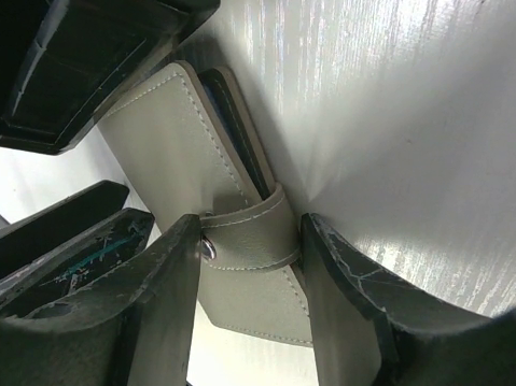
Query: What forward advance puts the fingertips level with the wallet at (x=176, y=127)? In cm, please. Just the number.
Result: 2.8
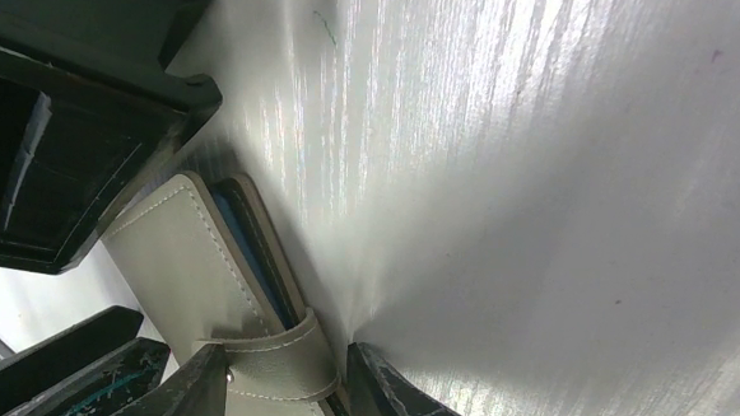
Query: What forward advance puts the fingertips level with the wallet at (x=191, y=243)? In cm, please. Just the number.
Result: 2.6
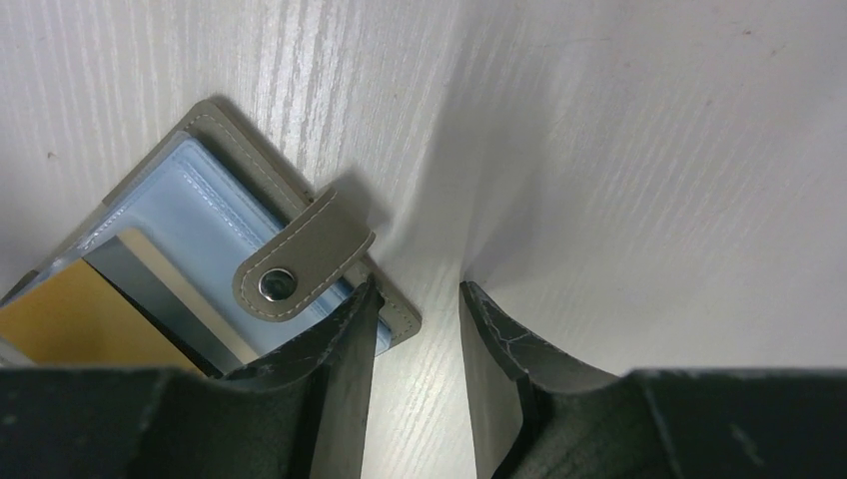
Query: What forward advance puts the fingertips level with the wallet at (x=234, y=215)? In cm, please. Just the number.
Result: 1.1
